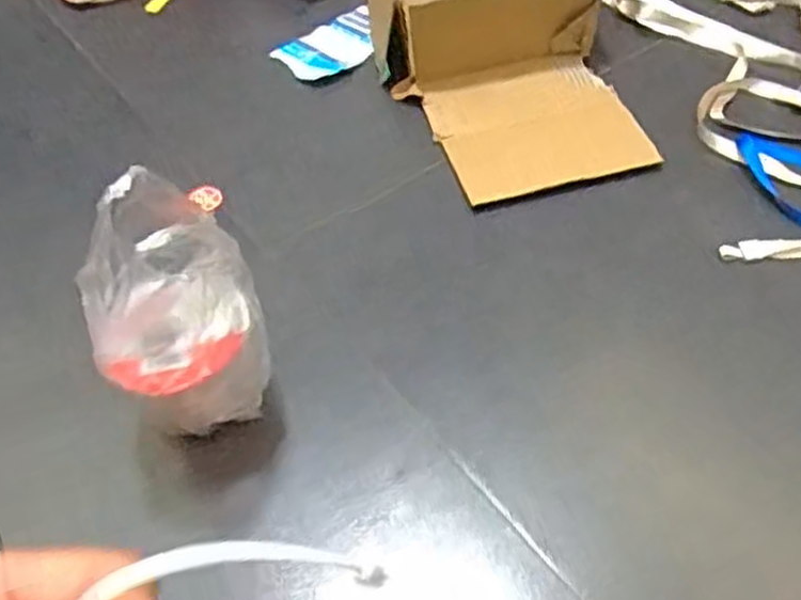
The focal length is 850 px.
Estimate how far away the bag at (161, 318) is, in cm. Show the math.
Endpoints: (138, 164), (201, 435)
Real size ≈ 18.1 cm
Size in pixels = √((201 − 138)² + (435 − 164)²) = 278 px
Depth = focal length × real size / size in pixels = 850 × 18.1 / 278 = 55.3 cm
